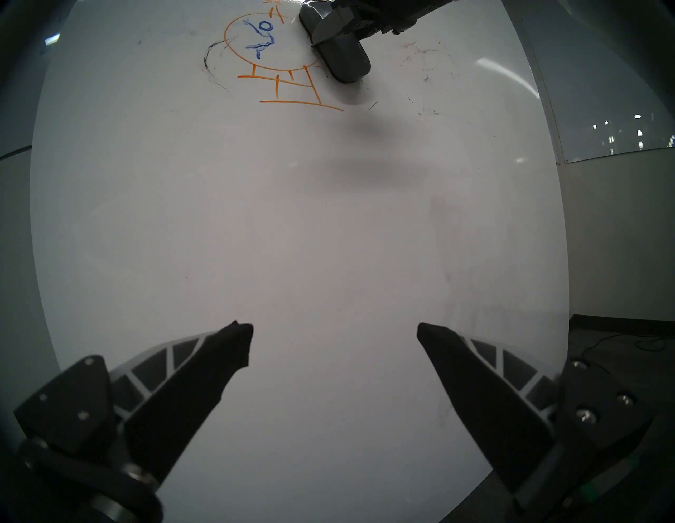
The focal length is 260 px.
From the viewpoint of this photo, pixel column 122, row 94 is 0.194 m away.
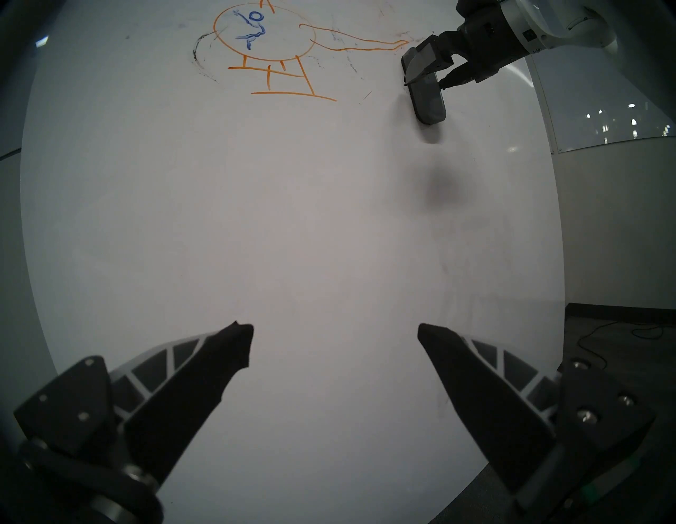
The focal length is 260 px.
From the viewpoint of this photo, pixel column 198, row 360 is 0.078 m away.
